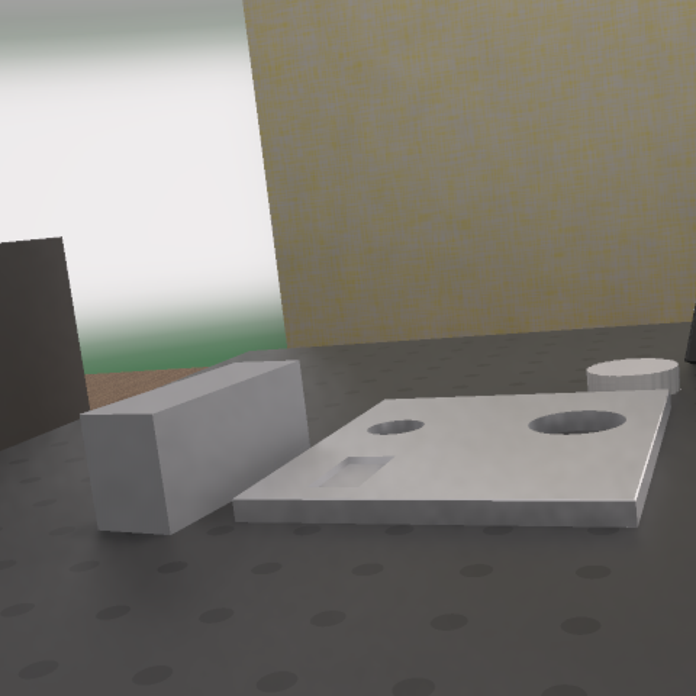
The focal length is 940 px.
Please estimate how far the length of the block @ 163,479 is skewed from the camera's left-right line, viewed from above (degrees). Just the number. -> 61
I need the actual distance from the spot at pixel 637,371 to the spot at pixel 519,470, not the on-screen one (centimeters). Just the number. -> 17.6
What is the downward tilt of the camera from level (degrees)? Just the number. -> 8
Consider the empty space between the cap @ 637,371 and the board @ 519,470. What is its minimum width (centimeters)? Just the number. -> 1.8
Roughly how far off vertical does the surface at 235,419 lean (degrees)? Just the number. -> 0
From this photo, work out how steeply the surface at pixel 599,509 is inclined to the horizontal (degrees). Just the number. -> 90
